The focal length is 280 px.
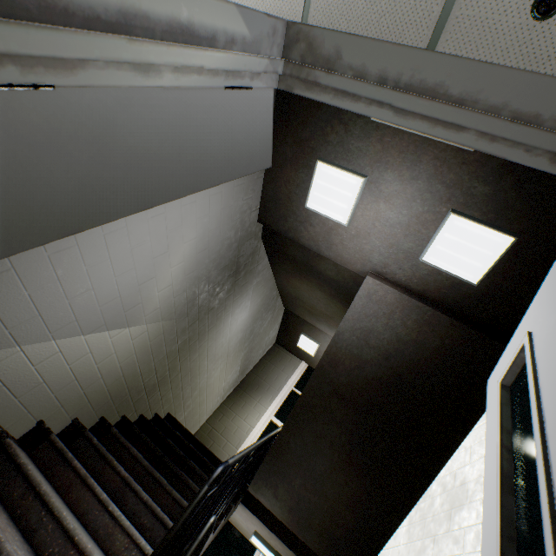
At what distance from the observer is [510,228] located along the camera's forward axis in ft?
7.00

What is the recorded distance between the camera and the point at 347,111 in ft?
7.78

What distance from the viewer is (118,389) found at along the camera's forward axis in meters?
2.82

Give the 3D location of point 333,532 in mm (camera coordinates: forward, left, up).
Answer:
(3135, -622, -2865)

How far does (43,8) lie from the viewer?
1.97 ft

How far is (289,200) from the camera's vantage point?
3.10m

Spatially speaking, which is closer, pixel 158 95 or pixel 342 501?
pixel 158 95

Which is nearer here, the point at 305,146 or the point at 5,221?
the point at 5,221

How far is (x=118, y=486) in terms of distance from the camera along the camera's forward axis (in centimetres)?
221

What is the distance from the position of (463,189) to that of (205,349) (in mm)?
3603

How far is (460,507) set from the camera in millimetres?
2166

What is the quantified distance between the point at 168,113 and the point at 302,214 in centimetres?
224

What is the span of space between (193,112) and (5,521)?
223cm

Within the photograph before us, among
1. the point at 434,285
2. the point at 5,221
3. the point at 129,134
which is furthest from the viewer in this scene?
the point at 434,285

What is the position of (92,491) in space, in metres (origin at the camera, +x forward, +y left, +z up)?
(1.92, 1.28, -1.48)

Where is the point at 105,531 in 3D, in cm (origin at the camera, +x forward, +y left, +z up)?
(181, 112, -164)

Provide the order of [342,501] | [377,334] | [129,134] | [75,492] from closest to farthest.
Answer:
[129,134] < [75,492] < [377,334] < [342,501]

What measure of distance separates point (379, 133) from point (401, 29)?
0.65 metres

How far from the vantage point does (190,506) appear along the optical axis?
134 centimetres

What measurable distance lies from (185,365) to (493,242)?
3.67m

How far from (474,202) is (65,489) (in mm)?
3650

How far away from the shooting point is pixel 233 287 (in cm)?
385

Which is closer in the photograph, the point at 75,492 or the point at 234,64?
the point at 234,64
